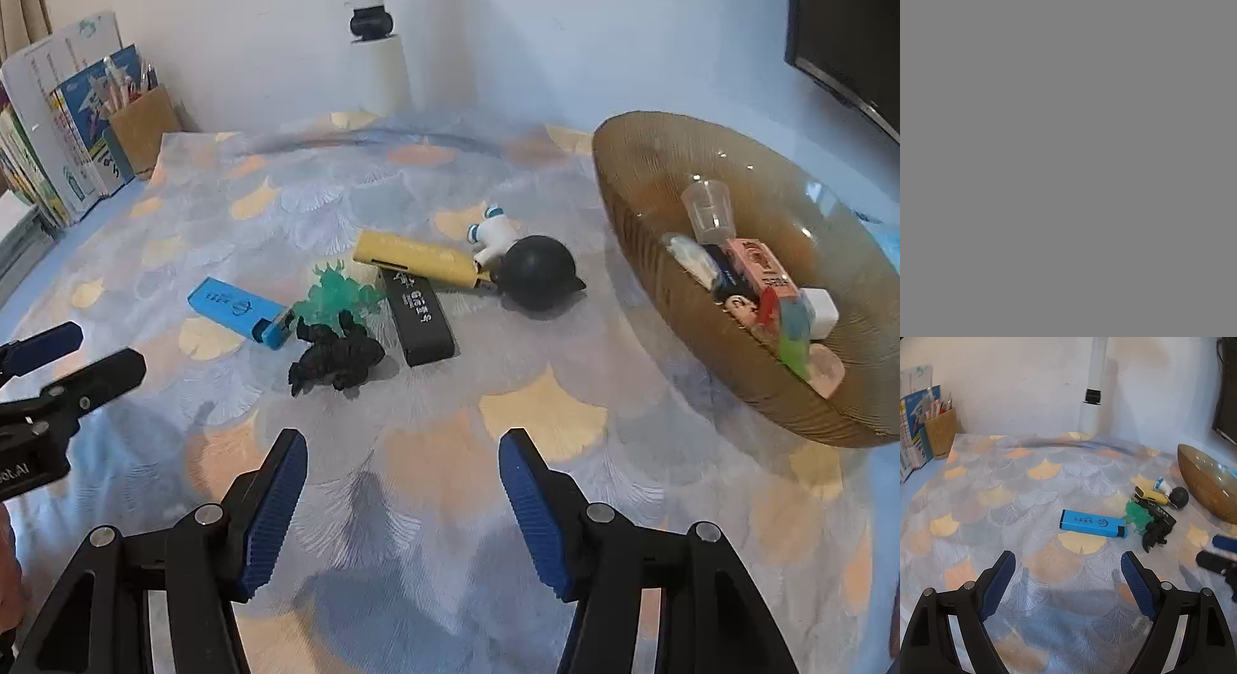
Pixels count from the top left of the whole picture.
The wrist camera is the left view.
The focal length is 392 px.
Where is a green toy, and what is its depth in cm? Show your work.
Position in the image: (340, 294)
Edges: (313, 283), (367, 322)
Size in the image = √((367 − 313)² + (322 − 283)²) = 67 px
True size ≈ 3.6 cm
Depth = focal length × true size / size in the image = 392 × 3.6 / 67 = 21.1 cm
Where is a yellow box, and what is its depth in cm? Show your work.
Position in the image: (420, 258)
Edges: (356, 242), (488, 275)
Size in the image = √((488 − 356)² + (275 − 242)²) = 136 px
True size ≈ 7.2 cm
Depth = focal length × true size / size in the image = 392 × 7.2 / 136 = 20.8 cm
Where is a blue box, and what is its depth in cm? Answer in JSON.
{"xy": [238, 307], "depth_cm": 21.3}
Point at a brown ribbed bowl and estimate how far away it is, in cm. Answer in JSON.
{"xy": [635, 244], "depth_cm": 13.2}
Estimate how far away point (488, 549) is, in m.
0.13
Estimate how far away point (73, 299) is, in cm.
27.7
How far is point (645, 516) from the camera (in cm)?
12.0
